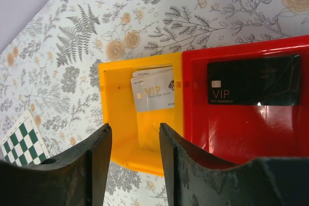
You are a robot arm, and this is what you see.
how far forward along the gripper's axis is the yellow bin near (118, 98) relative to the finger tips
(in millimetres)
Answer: Around 107 mm to go.
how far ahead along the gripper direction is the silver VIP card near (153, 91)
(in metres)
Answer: 0.120 m forward.
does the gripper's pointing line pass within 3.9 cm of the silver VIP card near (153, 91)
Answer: No.
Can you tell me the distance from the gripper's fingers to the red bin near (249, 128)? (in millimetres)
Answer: About 171 mm straight-line.
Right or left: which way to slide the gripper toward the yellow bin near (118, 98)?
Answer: Easy: left.
